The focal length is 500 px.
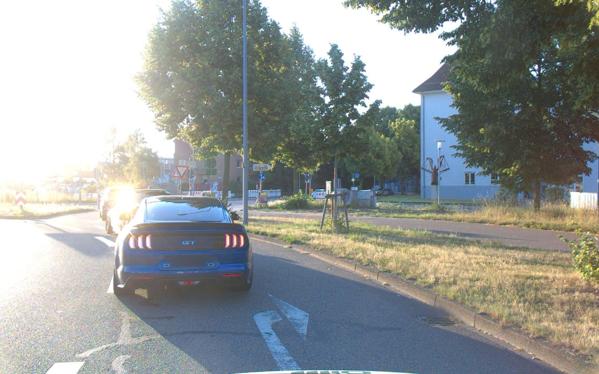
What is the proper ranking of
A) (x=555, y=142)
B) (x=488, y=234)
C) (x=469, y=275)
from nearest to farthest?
(x=469, y=275), (x=488, y=234), (x=555, y=142)

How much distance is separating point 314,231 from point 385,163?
5757 centimetres

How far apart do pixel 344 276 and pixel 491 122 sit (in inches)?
579

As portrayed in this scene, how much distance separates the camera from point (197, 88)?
2187 cm

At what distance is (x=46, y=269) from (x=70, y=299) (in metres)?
3.29

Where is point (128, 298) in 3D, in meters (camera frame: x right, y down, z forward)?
(-2.38, 1.48, 6.81)

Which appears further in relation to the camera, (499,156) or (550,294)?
(499,156)

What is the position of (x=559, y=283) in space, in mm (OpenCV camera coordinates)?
(3828, 1429, 7568)

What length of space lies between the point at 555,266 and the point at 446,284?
3.19 metres

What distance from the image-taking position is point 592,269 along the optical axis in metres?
7.09

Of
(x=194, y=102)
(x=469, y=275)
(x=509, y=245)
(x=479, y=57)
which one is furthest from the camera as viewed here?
(x=194, y=102)

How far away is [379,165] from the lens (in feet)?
233

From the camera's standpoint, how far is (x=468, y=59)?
9037 mm

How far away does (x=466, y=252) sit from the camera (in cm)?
1187

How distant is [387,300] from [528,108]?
14.6 metres

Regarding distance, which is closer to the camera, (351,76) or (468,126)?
(351,76)

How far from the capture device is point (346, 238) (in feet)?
49.6

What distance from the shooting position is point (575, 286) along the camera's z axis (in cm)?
716

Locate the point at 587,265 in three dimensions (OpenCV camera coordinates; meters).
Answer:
(4.04, 1.10, 7.18)

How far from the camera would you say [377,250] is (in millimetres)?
12524

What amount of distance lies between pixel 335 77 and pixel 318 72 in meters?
0.70

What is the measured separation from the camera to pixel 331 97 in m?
15.5

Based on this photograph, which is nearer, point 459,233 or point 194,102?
point 459,233
